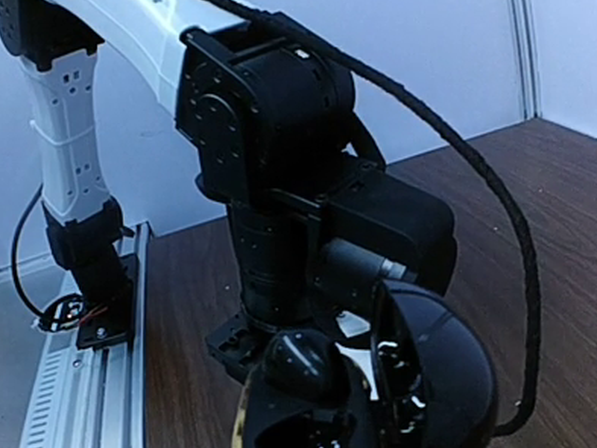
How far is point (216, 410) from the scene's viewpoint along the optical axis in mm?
416

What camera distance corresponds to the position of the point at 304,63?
239 mm

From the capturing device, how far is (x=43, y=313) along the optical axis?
611 mm

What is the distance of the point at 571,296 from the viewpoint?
0.429 metres

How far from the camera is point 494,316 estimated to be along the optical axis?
0.439 meters

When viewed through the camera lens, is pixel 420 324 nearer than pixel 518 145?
Yes

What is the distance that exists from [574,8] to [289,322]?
2.309ft

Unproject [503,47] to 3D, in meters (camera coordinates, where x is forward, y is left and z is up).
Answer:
(0.841, -0.370, 0.314)

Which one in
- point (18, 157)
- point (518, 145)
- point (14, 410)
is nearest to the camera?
point (14, 410)

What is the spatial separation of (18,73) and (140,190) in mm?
265

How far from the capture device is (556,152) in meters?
0.702

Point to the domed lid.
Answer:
(441, 375)

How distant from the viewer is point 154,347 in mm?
515

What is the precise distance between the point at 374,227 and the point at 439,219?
3.1 centimetres

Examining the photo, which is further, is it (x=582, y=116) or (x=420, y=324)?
(x=582, y=116)

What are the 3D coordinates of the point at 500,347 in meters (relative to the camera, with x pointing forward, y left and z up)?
(0.403, -0.169, -0.104)

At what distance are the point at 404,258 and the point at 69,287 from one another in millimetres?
578

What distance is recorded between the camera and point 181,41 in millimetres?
234
